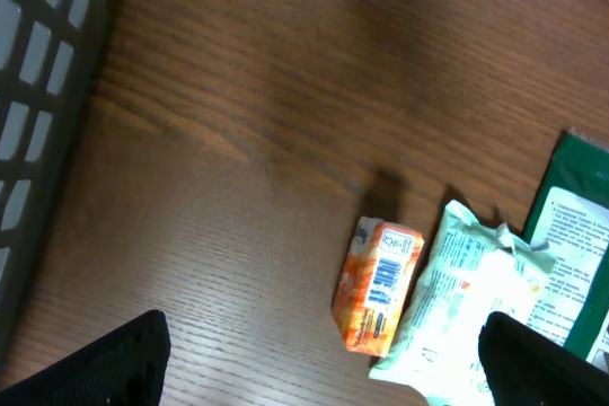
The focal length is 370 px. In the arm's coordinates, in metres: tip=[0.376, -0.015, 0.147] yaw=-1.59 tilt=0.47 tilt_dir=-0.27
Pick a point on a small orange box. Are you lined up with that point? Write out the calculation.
Small orange box: at (385, 248)
Going straight down, the gripper lands at: (291, 252)
Gap right in the picture: about 0.050 m
Gap up in the picture: about 0.009 m
Picture right, in the arm's axes = (cos(yaw), sin(yaw)) = (cos(-1.59), sin(-1.59)) = (-0.019, -1.000)
Picture up, in the arm's axes = (-sin(yaw), cos(yaw)) = (1.000, -0.019)
Move = gap right * picture right + gap up * picture up = 0.050 * (-0.019, -1.000) + 0.009 * (1.000, -0.019) = (0.008, -0.050) m
Target = tip + move = (0.376, -0.015) + (0.008, -0.050) = (0.384, -0.065) m
Distance to move = sqrt(0.008^2 + (-0.050)^2) = 0.051 m
Lined up (within 0.02 m)? 0.051 >= 0.02, so no
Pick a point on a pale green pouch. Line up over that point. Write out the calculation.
Pale green pouch: at (485, 275)
Going straight down, the gripper lands at: (291, 252)
Gap right in the picture: about 0.123 m
Gap up in the picture: about -0.012 m
Picture right, in the arm's axes = (cos(yaw), sin(yaw)) = (cos(-1.59), sin(-1.59)) = (-0.019, -1.000)
Picture up, in the arm's axes = (-sin(yaw), cos(yaw)) = (1.000, -0.019)
Move = gap right * picture right + gap up * picture up = 0.123 * (-0.019, -1.000) + (-0.012) * (1.000, -0.019) = (-0.014, -0.123) m
Target = tip + move = (0.376, -0.015) + (-0.014, -0.123) = (0.362, -0.138) m
Distance to move = sqrt((-0.014)^2 + (-0.123)^2) = 0.124 m
Lined up before moving (within 0.02 m)? 0.124 >= 0.02, so no
